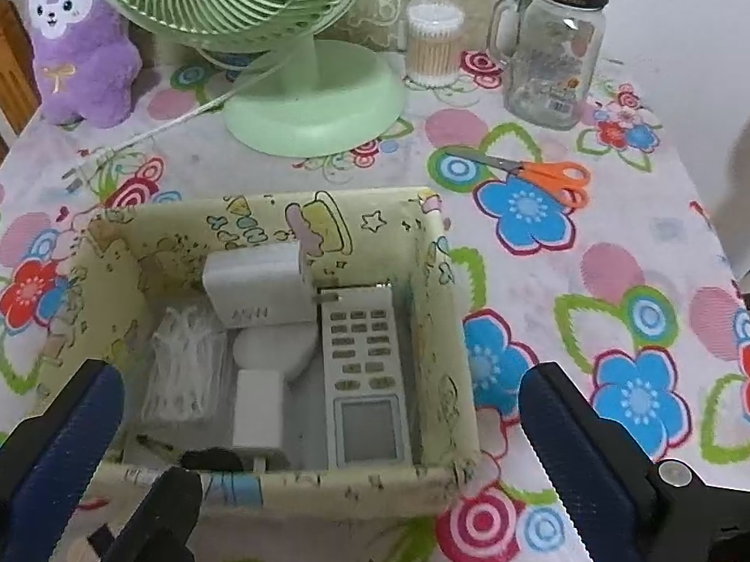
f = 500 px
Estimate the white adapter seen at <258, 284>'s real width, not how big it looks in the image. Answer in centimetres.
approximately 6.0 centimetres
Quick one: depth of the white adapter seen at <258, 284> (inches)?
approximately 10.7 inches
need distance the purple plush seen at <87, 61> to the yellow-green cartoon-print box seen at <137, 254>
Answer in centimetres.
approximately 26.6 centimetres
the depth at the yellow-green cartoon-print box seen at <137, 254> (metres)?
approximately 0.295 metres
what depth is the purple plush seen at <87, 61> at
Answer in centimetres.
approximately 44.4 centimetres
